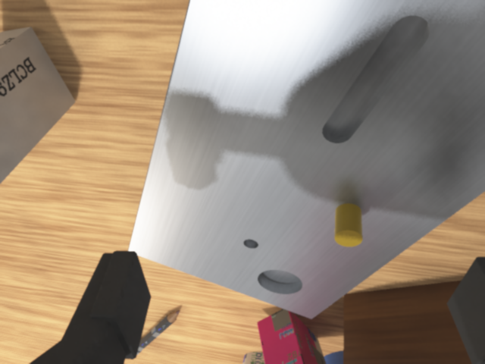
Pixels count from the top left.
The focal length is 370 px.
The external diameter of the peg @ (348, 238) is 9 millimetres.
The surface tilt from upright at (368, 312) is 0°.
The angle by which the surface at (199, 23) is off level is 0°.
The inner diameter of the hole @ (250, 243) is 7 millimetres.
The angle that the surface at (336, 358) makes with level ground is 90°.
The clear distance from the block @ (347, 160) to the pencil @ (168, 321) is 113 millimetres.
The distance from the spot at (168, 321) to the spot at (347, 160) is 241 millimetres.
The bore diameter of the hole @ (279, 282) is 22 millimetres.
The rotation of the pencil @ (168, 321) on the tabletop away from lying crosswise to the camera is 62°.
